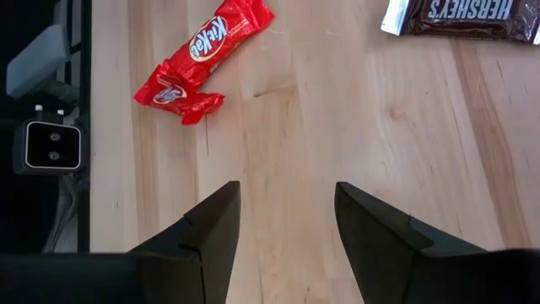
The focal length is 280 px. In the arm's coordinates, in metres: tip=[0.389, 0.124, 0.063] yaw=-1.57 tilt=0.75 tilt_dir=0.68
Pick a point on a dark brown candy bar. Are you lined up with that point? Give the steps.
Dark brown candy bar: at (477, 19)
Where the gripper would land if lowered straight down: (340, 199)
Gap right in the picture ≈ 0.075 m
Gap up in the picture ≈ 0.086 m
Picture right, in the arm's axes = (cos(yaw), sin(yaw)) = (cos(-1.57), sin(-1.57)) = (0.001, -1.000)
Picture up, in the arm's axes = (-sin(yaw), cos(yaw)) = (1.000, 0.001)
Move = gap right × picture right + gap up × picture up = 0.075 × (0.001, -1.000) + 0.086 × (1.000, 0.001) = (0.086, -0.075) m
New position = tip + move = (0.389, 0.124) + (0.086, -0.075) = (0.475, 0.049) m
Length of the move = √(0.086² + (-0.075)²) = 0.114 m
Lined up (within 0.02 m)? 0.114 ≥ 0.02, so no
